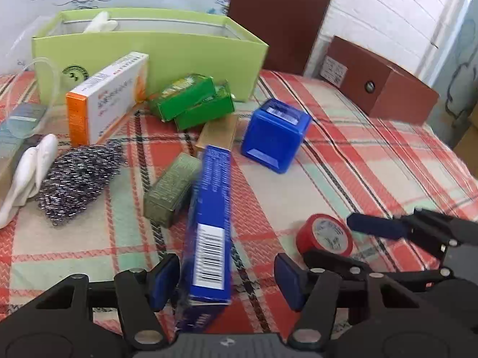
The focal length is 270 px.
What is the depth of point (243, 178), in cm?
25.4
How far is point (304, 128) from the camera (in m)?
0.250
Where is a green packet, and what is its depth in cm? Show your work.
Pixel: (219, 105)
Opposite edges: (175, 117), (232, 96)
Size in the image = √((232 − 175)² + (117 − 96)²) = 61 px
Real size ≈ 6.1 cm
Depth = focal length × real size / size in the image = 270 × 6.1 / 61 = 27.0 cm
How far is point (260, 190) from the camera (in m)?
0.249
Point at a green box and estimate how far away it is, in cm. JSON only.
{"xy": [183, 43], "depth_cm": 26.1}
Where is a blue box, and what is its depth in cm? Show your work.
Pixel: (277, 127)
Opposite edges: (248, 123), (299, 145)
Size in the image = √((299 − 248)² + (145 − 123)²) = 56 px
Real size ≈ 5.4 cm
Depth = focal length × real size / size in the image = 270 × 5.4 / 56 = 26.0 cm
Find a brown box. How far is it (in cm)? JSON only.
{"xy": [384, 90], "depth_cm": 41.4}
